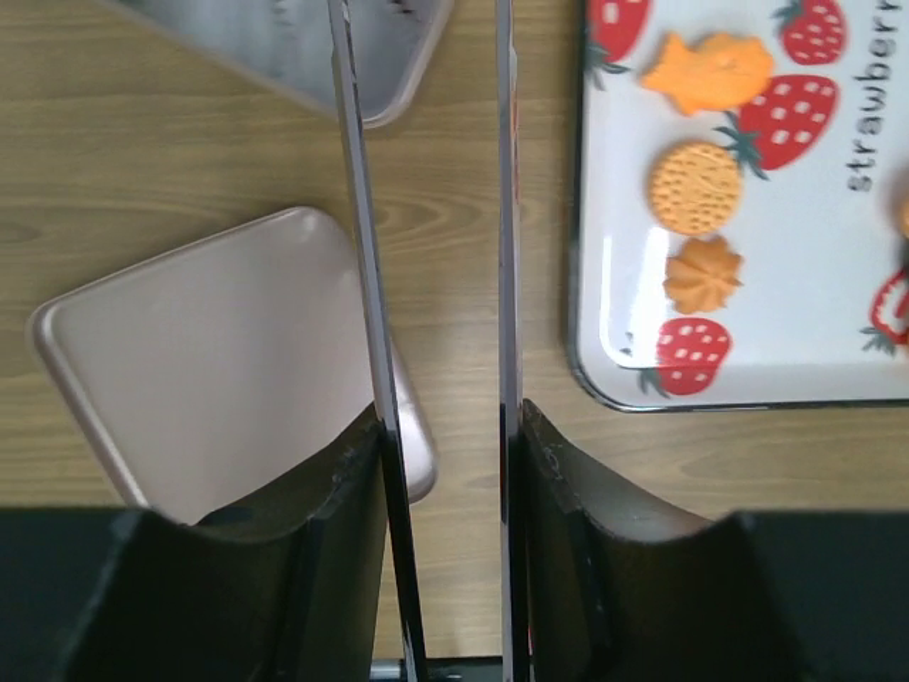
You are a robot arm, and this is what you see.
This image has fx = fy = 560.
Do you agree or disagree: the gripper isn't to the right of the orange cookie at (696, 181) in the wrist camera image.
Agree
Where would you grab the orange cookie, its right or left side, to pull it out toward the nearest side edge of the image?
Right
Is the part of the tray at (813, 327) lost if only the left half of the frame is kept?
Yes
